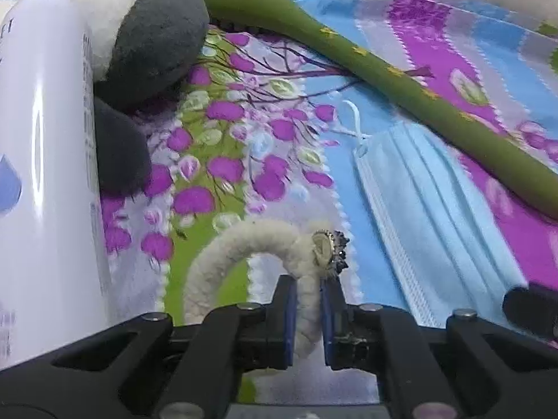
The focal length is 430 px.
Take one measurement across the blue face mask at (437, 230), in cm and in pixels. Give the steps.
Physical size ≈ 6.8 cm
Endpoints: (387, 252), (490, 208)
Apparent size = sqrt((490 - 387)^2 + (252 - 208)^2) = 112 px
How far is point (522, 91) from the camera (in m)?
0.454
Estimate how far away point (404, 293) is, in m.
0.234
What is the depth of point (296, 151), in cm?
30.9
